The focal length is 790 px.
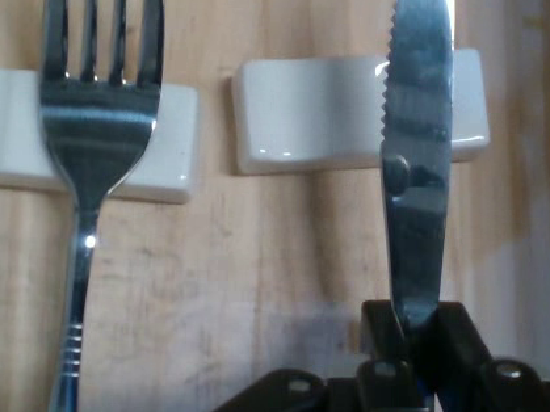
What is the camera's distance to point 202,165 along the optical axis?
0.239m

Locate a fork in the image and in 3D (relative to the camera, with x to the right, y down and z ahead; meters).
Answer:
(93,126), at (-0.049, -0.022, 0.216)

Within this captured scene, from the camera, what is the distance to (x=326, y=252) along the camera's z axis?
239 millimetres

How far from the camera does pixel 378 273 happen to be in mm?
240

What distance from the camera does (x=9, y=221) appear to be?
0.229 metres

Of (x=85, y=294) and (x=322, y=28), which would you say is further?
(x=322, y=28)

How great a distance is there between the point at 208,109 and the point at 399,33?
87 millimetres

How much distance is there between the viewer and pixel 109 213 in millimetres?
233

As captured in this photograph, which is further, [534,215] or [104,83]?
[534,215]

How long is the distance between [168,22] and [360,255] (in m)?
0.093

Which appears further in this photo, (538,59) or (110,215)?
(538,59)

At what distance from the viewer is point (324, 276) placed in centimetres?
23.8

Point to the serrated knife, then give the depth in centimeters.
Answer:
(418,126), 17.4 centimeters

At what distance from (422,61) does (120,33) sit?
0.088 m

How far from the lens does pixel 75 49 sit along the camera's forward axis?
0.718 feet

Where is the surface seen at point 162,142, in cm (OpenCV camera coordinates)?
(-3.2, -1.8, 22.3)

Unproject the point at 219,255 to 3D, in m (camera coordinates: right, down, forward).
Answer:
(-0.016, 0.015, 0.235)

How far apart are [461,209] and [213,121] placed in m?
0.081

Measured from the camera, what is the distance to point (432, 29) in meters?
0.169
